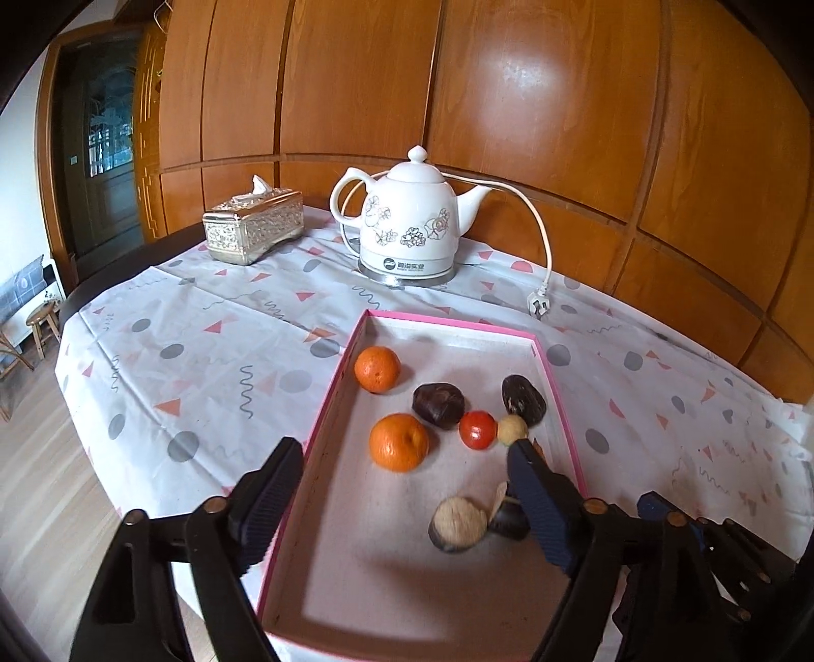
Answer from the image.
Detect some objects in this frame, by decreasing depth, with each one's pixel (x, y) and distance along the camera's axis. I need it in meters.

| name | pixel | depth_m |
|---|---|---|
| silver tissue box | [240, 229] | 0.425 |
| white ceramic electric kettle | [411, 225] | 0.384 |
| brown chestnut | [441, 405] | 0.234 |
| small beige ball | [511, 428] | 0.222 |
| red cherry tomato | [477, 429] | 0.222 |
| pink-edged shallow box | [354, 571] | 0.151 |

